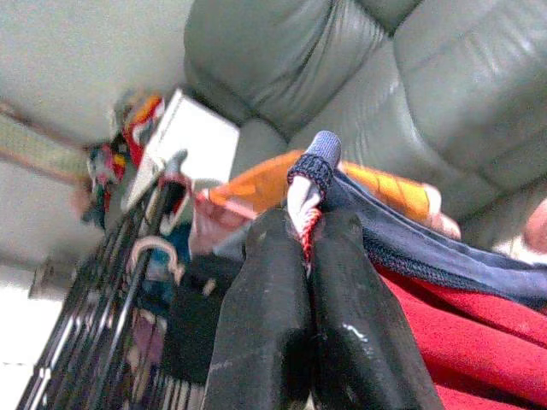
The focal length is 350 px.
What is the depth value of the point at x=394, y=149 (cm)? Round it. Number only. 77
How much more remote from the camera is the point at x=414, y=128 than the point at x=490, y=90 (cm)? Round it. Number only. 11
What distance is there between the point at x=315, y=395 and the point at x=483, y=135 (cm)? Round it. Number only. 75
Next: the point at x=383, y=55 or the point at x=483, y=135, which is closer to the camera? point at x=483, y=135
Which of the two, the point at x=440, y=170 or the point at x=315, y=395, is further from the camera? point at x=440, y=170
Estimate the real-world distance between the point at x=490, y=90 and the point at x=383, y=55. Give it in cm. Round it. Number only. 45
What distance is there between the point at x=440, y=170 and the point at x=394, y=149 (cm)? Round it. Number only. 11
